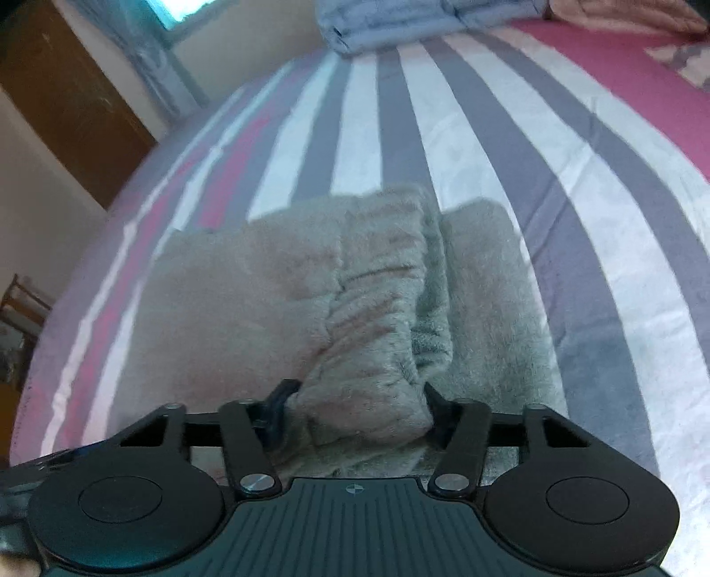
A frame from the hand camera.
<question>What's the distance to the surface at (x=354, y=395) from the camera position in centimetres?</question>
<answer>12.0</answer>
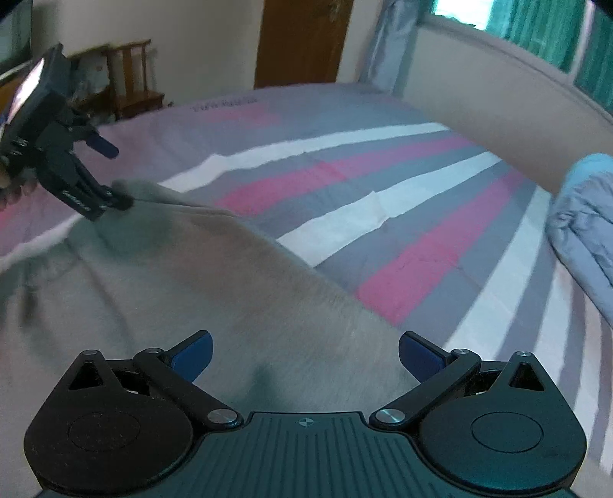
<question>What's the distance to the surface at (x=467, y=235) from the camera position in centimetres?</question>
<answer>34.2</answer>
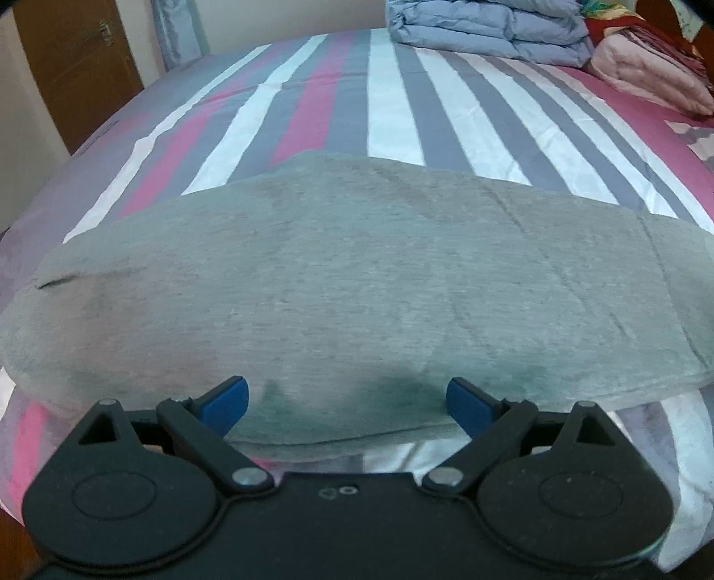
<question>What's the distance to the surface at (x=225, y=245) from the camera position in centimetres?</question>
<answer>24.1</answer>
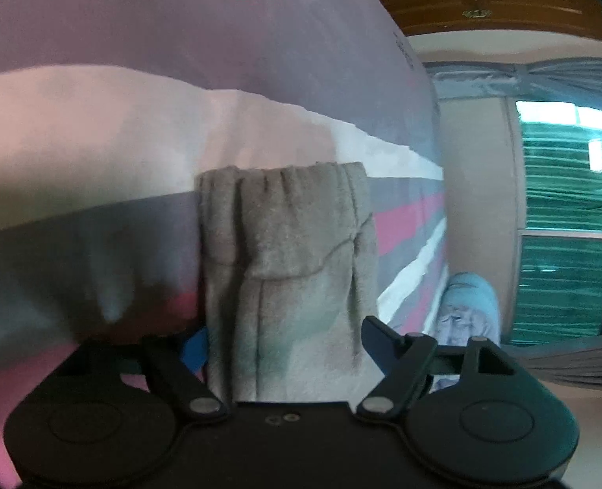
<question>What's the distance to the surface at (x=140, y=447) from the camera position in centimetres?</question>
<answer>4.0</answer>
